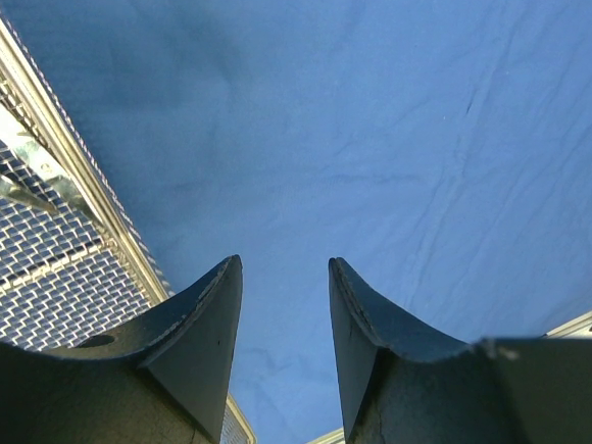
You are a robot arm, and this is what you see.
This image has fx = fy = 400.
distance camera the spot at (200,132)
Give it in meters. approx. 0.213 meters
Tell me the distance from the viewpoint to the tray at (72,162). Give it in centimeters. approx. 13.0 centimeters
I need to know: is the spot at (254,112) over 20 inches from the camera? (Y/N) N
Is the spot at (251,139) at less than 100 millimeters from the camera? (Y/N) N
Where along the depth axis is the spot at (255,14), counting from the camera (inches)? approx. 7.6 inches
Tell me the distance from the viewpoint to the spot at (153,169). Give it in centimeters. approx. 21.3 centimeters
